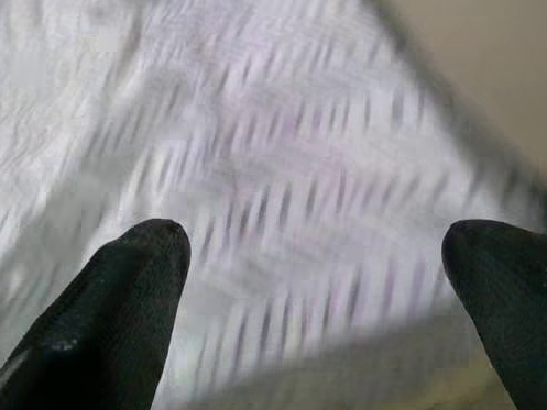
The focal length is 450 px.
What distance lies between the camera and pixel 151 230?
0.094 m

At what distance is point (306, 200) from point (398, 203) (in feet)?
0.210

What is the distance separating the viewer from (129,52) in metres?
0.470

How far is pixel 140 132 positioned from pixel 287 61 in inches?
5.70

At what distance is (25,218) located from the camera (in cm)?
37.9

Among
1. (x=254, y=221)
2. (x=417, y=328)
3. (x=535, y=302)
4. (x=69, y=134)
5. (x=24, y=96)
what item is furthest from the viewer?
(x=24, y=96)

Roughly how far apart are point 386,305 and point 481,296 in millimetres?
197

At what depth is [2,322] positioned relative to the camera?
1.087 feet

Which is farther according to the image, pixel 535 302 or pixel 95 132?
pixel 95 132

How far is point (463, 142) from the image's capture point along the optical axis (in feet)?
0.999

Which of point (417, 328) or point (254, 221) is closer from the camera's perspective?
point (417, 328)

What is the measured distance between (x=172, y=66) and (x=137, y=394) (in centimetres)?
40.4

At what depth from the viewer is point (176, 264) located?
0.320 ft

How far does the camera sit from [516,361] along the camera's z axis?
0.076m

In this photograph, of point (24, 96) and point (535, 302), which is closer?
point (535, 302)

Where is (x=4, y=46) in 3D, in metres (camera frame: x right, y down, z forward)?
(-0.331, -0.196, 0.561)

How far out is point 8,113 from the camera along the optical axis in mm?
474

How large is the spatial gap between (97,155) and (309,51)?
0.209 m

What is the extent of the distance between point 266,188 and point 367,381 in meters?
0.161

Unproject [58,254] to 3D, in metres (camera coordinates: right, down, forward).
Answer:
(-0.165, 0.038, 0.348)

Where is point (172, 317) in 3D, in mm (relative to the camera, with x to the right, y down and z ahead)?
(-21, 24, 94)

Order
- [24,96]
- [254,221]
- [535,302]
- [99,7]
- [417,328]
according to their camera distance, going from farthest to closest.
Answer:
[99,7] > [24,96] > [254,221] > [417,328] > [535,302]

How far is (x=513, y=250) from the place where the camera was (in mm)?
78
